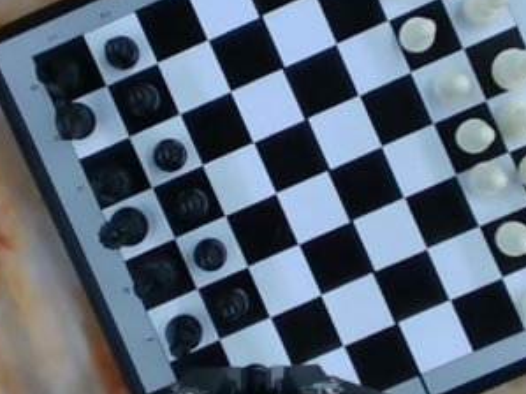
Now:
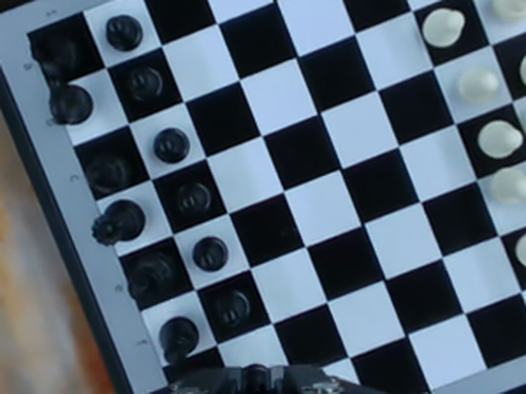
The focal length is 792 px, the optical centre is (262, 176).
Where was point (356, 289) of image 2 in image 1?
[347, 282]
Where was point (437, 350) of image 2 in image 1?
[425, 336]
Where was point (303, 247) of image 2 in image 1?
[296, 244]
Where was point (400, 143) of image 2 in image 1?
[382, 143]
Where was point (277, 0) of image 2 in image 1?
[262, 16]
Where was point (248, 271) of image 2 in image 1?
[246, 269]
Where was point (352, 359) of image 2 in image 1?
[347, 347]
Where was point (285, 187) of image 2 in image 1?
[277, 189]
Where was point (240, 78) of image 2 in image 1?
[231, 89]
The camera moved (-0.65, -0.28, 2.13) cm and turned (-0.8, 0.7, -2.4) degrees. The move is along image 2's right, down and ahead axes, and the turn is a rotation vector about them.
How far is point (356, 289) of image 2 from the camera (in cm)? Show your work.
Match in image 1: (347, 282)
Lens distortion: small
Without the rotation = (347, 282) rotated by (0.8, -0.7, 2.4) degrees = (333, 274)
Parallax in x = 333 - 356 = -23 px
Pixels from centre = 333 - 262 = 71 px
Depth = (focal length · move right - pixels from centre · move ahead) / parallax = (792 · (-0.65) - 71 · 2.13) / (-23) = (-514.8 - 151.23) / (-23) = -666.03 / (-23) = 29.0 cm
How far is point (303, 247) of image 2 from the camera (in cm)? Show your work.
Match in image 1: (296, 244)
Lens distortion: small
Without the rotation = (296, 244) rotated by (0.8, -0.7, 2.4) degrees = (284, 234)
Parallax in x = 284 - 303 = -19 px
Pixels from centre = 284 - 262 = 22 px
Depth = (focal length · move right - pixels from centre · move ahead) / parallax = (792 · (-0.65) - 22 · 2.13) / (-19) = (-514.8 - 46.86) / (-19) = -561.66 / (-19) = 29.6 cm
